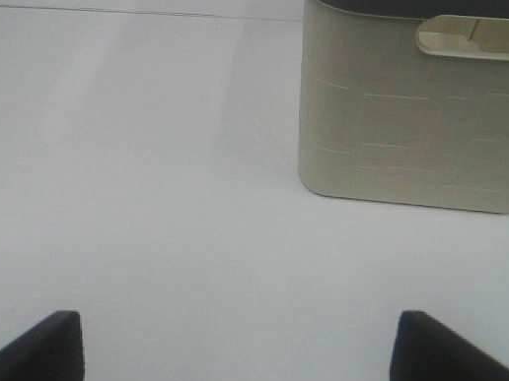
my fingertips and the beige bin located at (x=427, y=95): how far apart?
291 millimeters
